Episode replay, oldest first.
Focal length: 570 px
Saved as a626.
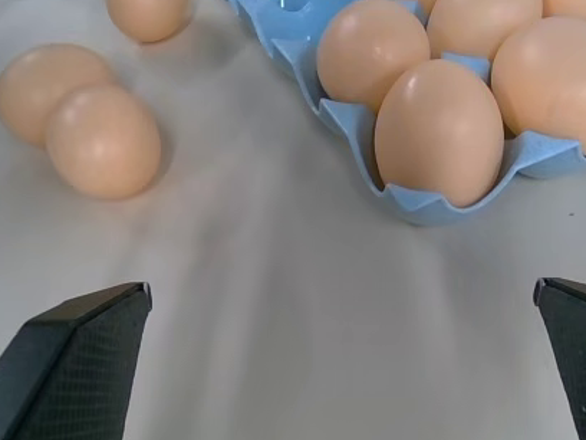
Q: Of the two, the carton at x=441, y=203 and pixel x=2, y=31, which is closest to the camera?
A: The carton at x=441, y=203
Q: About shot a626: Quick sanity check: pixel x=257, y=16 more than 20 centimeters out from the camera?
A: Yes
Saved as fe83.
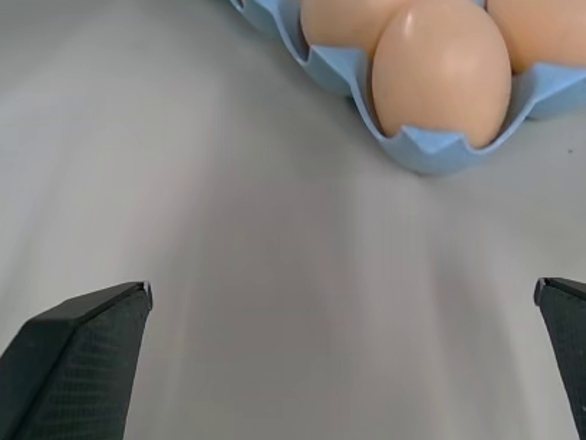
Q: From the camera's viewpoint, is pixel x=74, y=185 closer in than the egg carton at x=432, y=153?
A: No
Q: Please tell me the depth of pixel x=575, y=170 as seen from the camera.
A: 17.7 centimeters
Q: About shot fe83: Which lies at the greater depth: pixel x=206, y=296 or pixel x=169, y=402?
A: Pixel x=206, y=296
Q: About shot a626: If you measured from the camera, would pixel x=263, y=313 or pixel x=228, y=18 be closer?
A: Pixel x=263, y=313
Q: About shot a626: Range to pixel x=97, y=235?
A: 21.7 centimeters
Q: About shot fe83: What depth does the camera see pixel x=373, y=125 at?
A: 17.1 centimeters
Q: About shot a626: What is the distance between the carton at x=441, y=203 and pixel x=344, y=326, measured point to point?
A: 4.7 centimeters
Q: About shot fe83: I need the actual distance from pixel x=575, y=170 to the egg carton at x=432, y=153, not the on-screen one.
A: 5.9 centimeters
